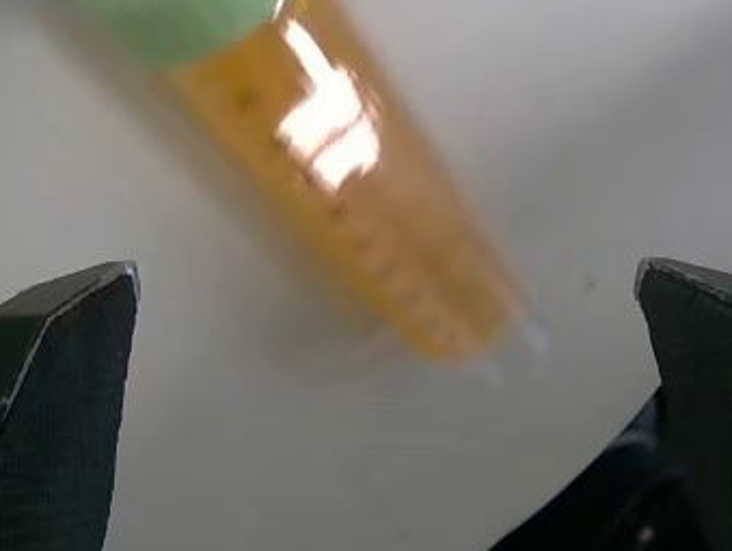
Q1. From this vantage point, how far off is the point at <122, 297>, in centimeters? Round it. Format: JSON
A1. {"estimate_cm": 10}

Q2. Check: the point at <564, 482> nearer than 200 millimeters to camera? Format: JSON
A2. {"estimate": false}

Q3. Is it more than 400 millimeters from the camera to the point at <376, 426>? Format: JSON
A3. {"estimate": false}

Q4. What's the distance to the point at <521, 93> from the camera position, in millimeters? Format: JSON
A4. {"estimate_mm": 188}

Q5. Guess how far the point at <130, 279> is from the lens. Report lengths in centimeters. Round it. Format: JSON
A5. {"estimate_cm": 10}

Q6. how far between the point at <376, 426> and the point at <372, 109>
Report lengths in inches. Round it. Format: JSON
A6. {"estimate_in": 3}

